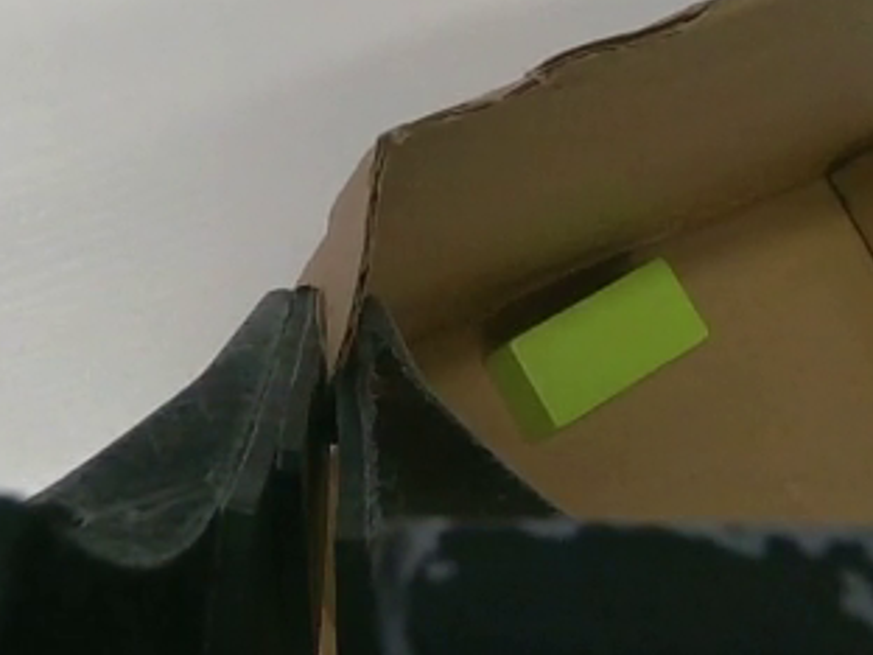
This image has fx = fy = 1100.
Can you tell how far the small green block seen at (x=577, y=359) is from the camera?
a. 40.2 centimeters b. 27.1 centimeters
b
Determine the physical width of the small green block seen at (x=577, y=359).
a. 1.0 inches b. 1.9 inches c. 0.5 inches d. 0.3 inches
a
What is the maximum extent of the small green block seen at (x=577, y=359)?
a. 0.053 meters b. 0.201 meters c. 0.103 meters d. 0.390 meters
a
